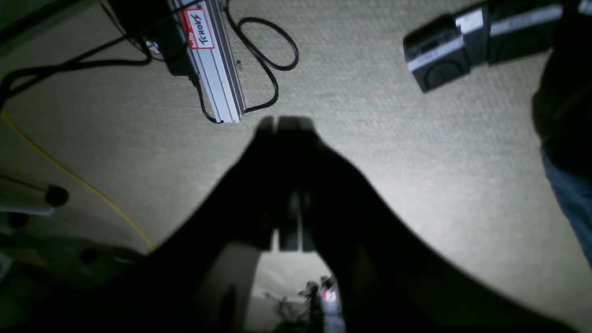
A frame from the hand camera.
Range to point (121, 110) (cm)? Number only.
89.1

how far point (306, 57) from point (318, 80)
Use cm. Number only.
6.1

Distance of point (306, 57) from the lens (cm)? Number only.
68.4

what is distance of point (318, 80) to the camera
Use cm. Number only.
71.7

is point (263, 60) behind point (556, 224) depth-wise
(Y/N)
N.

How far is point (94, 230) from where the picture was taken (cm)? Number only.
138.2

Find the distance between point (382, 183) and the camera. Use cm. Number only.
90.5

